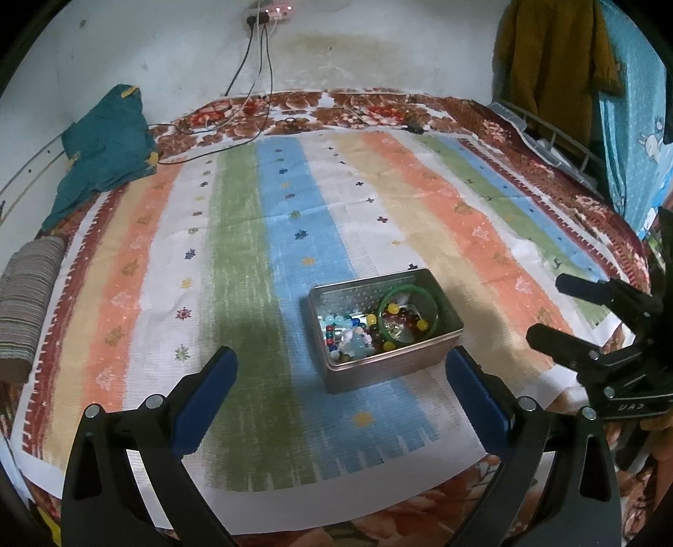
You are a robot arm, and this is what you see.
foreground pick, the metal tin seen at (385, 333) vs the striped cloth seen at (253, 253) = metal tin
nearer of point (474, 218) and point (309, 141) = point (474, 218)
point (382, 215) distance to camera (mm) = 443
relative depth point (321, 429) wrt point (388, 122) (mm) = -589
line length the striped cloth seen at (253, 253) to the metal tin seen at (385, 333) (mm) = 226
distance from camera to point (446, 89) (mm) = 933
